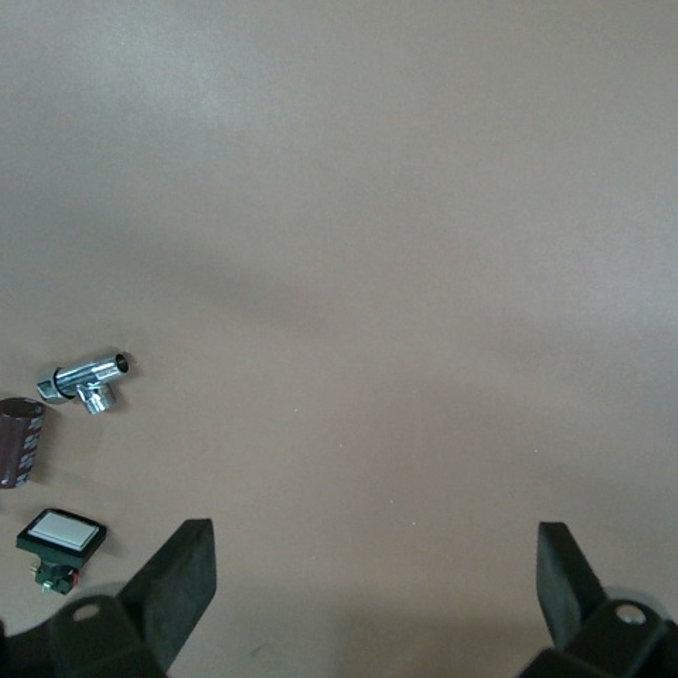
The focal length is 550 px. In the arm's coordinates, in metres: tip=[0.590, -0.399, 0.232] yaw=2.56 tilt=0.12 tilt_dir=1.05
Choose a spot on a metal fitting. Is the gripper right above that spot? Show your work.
Metal fitting: at (86, 380)
Going straight down, the gripper lands at: (393, 364)
Offset right in the image ~ -0.214 m
Offset up in the image ~ -0.003 m
Image right, in the arm's axes = (cos(yaw), sin(yaw)) = (cos(2.56), sin(2.56)) = (-0.836, 0.549)
Image up, in the arm's axes = (-sin(yaw), cos(yaw)) = (-0.549, -0.836)
Move = offset right * image right + offset up * image up = -0.214 * (-0.836, 0.549) + (-0.003) * (-0.549, -0.836) = (0.181, -0.115) m
Target = tip + move = (0.590, -0.399) + (0.181, -0.115) = (0.771, -0.514) m
Length of the move = sqrt(0.181**2 + (-0.115)**2) = 0.214 m
Lined up (within 0.02 m)? 0.214 >= 0.02, so no
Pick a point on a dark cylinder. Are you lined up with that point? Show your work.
Dark cylinder: at (17, 417)
Going straight down, the gripper lands at: (393, 364)
Offset right in the image ~ -0.264 m
Offset up in the image ~ -0.028 m
Image right, in the arm's axes = (cos(yaw), sin(yaw)) = (cos(2.56), sin(2.56)) = (-0.836, 0.549)
Image up, in the arm's axes = (-sin(yaw), cos(yaw)) = (-0.549, -0.836)
Move = offset right * image right + offset up * image up = -0.264 * (-0.836, 0.549) + (-0.028) * (-0.549, -0.836) = (0.236, -0.122) m
Target = tip + move = (0.590, -0.399) + (0.236, -0.122) = (0.826, -0.521) m
Length of the move = sqrt(0.236**2 + (-0.122)**2) = 0.266 m
Lined up (within 0.02 m)? 0.266 >= 0.02, so no
